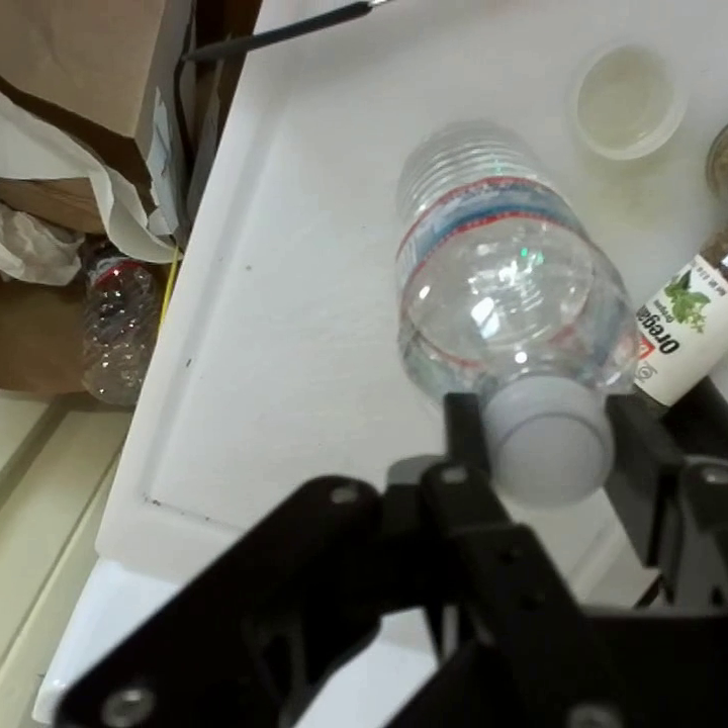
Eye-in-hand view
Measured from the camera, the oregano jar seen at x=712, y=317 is 31.3 cm away.
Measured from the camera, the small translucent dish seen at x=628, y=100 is 30.2 cm away.
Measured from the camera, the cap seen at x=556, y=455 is 15.4 cm away.
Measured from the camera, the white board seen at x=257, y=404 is 38.1 cm away.
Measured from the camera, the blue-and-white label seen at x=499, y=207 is 19.8 cm away.
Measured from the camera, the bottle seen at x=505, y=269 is 18.3 cm away.
